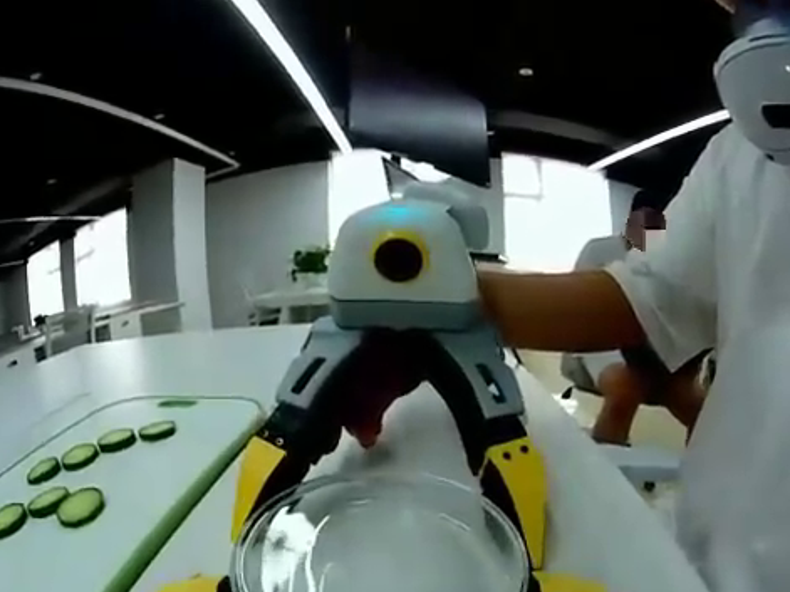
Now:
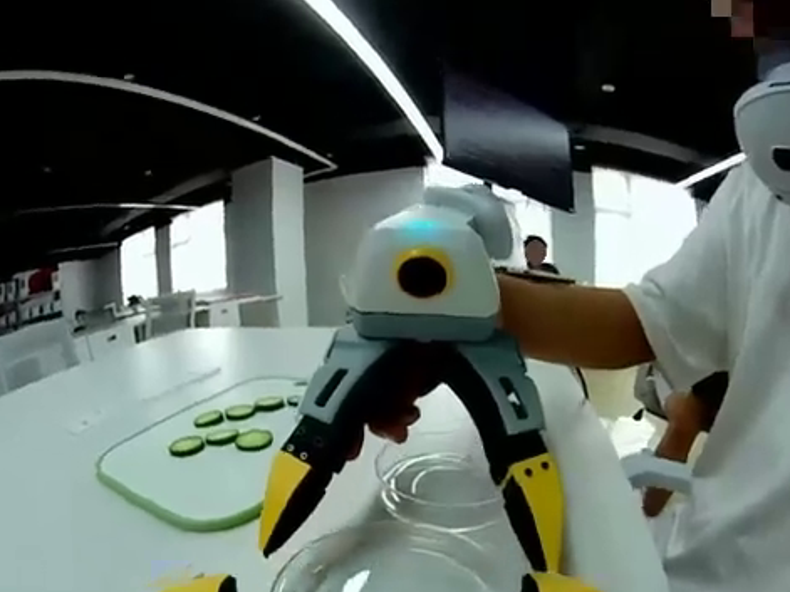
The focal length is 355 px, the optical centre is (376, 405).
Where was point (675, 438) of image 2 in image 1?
[613, 414]
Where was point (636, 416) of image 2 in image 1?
[565, 394]
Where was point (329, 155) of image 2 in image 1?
[232, 152]
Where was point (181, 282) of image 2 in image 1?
[86, 297]
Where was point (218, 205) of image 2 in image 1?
[121, 213]
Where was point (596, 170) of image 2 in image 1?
[506, 155]
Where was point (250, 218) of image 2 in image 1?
[152, 224]
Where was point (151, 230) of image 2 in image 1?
[56, 244]
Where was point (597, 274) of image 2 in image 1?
[508, 257]
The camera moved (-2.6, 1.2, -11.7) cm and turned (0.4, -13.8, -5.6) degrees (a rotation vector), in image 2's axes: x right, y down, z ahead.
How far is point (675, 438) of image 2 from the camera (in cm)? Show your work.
Match in image 1: (613, 414)
Lens distortion: too large to triangulate
Depth by eye ≈ 85.4 cm
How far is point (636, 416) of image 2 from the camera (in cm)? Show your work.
Match in image 1: (565, 394)
Lens distortion: too large to triangulate
Depth by eye ≈ 131.1 cm
